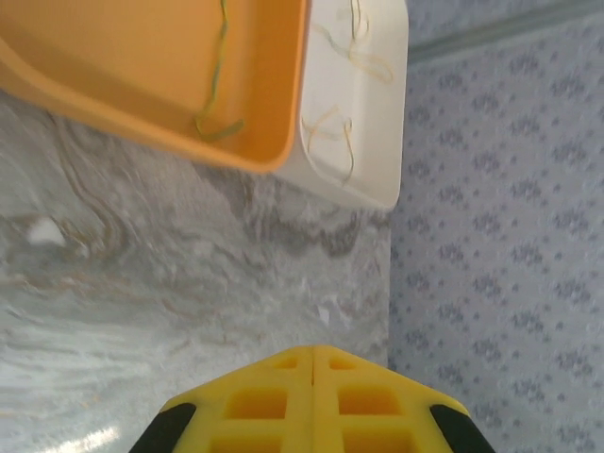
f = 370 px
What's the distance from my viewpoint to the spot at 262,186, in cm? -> 42.6 centimeters
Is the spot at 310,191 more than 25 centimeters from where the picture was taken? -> yes
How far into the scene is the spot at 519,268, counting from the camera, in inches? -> 25.6 inches
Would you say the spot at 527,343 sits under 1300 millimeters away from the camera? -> yes
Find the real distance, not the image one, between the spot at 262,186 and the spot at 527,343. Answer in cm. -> 53.9 centimeters
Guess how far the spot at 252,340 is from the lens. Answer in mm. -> 409 millimeters
